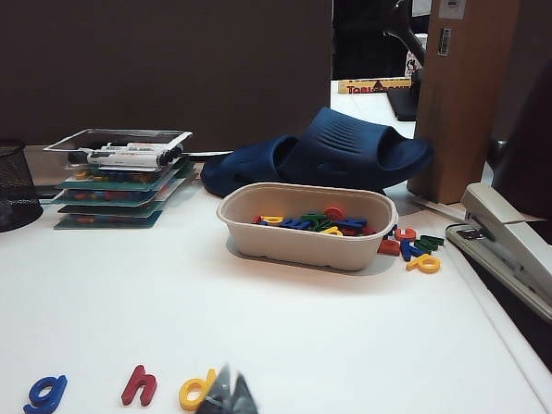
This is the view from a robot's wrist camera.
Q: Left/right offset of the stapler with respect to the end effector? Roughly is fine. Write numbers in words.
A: two hundred twenty-two millimetres to the right
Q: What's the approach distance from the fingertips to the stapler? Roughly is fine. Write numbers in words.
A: two hundred eighty-three millimetres
